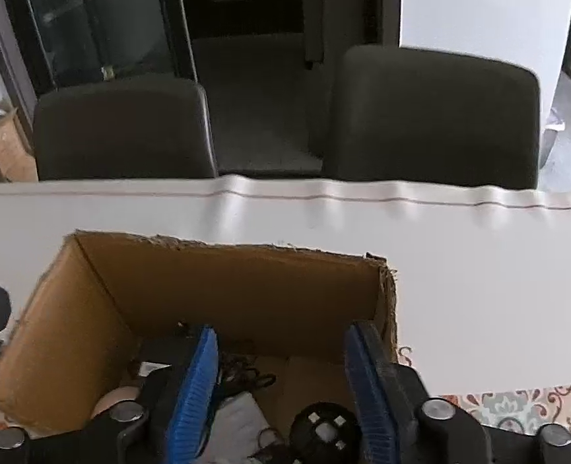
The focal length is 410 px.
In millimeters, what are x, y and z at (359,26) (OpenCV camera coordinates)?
(272, -751, 1336)

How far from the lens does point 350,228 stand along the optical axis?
0.48 m

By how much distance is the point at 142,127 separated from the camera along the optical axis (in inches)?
23.37

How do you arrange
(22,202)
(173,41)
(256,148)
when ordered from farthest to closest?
(256,148)
(173,41)
(22,202)

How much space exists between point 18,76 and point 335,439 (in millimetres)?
1809

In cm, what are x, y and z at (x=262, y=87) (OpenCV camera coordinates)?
(-13.9, -88.0, 237.2)

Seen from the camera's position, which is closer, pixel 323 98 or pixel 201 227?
pixel 201 227

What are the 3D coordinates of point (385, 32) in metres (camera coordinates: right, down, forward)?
(0.311, -0.617, 1.129)

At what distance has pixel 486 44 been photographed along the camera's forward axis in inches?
43.56

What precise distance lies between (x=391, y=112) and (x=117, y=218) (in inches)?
18.44

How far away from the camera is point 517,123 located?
0.60 metres

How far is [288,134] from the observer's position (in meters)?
1.96

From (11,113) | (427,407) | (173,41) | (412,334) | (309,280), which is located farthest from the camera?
(11,113)

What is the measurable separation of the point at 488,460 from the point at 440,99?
66.7 centimetres

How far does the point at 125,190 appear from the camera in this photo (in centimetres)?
57.0

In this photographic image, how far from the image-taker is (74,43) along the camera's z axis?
136.3cm

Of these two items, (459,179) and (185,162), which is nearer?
(185,162)

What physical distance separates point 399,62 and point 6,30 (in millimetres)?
1571

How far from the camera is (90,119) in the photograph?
606 millimetres

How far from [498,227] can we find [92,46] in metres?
1.56

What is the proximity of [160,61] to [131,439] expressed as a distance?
1571 mm

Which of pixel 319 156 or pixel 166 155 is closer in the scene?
pixel 166 155

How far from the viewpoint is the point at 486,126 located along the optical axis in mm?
619
